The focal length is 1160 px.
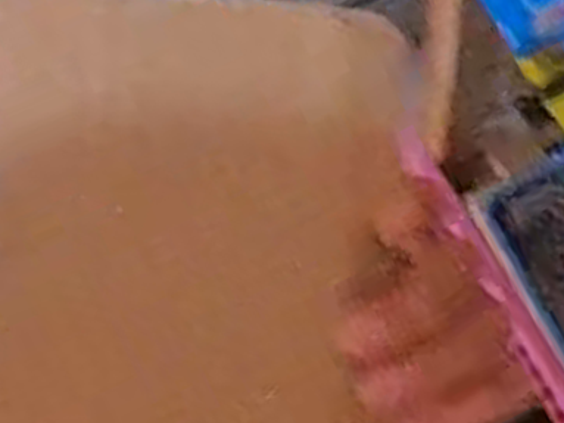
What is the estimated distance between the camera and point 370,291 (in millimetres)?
316

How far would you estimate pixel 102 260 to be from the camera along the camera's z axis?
303 mm

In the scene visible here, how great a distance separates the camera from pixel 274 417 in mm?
313

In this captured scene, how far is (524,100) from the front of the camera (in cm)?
99.5

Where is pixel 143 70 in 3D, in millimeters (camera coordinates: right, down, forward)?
(-35, -35, 297)

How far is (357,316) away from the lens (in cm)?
31.6

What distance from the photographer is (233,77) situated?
11.92 inches

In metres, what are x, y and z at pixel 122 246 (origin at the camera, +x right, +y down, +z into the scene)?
(-0.041, 0.009, 0.305)

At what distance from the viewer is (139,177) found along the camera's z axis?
304 millimetres

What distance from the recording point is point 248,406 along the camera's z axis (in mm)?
312

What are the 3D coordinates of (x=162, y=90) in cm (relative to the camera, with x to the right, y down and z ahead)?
(-3.0, -3.1, 30.0)

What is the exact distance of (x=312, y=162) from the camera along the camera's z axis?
311 mm
